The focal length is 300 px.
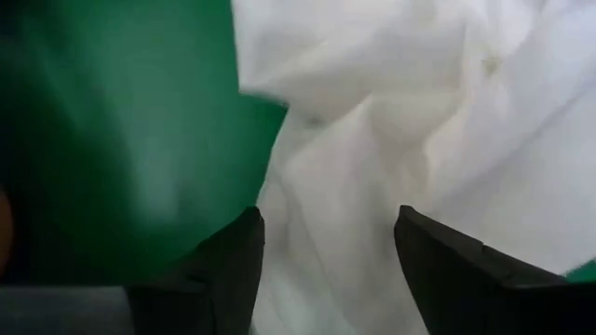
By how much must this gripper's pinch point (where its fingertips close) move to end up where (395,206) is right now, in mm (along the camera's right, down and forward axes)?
(31, -4, 21)

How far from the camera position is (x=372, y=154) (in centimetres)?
12.8

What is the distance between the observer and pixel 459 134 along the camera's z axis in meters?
0.131

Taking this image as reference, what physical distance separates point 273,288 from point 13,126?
138mm

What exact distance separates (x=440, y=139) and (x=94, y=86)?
0.522 ft

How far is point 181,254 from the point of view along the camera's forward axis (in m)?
0.146

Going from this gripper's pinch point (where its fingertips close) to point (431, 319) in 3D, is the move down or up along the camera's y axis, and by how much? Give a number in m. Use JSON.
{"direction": "down", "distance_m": 0.021}

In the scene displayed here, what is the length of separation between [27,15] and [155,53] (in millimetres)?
56

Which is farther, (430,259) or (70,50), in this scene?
(70,50)

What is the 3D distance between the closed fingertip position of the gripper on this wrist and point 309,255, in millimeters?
28

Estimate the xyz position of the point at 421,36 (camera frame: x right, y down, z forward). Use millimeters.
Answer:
(51, -57, 128)

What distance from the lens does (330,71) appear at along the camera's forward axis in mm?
126

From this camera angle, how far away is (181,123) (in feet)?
0.478

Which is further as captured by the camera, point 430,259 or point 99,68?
point 99,68

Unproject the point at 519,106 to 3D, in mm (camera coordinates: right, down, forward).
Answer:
(96, -28, 131)

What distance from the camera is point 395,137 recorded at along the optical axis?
13.1 centimetres

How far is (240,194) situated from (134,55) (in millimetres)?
83

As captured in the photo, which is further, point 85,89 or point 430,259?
point 85,89

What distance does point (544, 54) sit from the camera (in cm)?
13.0

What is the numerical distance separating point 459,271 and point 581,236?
12.3cm

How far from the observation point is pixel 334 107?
133mm

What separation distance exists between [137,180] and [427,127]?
0.136 m

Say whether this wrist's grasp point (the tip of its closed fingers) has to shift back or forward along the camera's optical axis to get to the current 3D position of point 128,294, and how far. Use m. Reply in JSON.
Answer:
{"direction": "back", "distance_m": 0.074}

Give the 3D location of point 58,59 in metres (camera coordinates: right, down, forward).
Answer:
(-0.111, -0.051, 0.136)

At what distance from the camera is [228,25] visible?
147 millimetres
